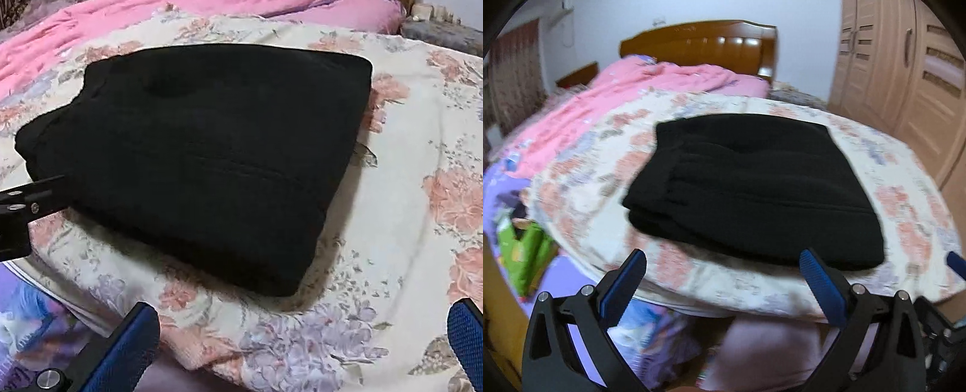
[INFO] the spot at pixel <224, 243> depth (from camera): 186 millimetres
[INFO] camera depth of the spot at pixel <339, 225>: 245 millimetres
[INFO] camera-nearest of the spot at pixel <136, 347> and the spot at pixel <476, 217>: The spot at pixel <136, 347>
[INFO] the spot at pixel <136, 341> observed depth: 97 millimetres
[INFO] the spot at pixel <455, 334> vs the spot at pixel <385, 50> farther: The spot at pixel <385, 50>
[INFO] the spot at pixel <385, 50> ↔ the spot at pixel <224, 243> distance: 457 millimetres
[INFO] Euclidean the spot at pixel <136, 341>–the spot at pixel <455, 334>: 103 millimetres
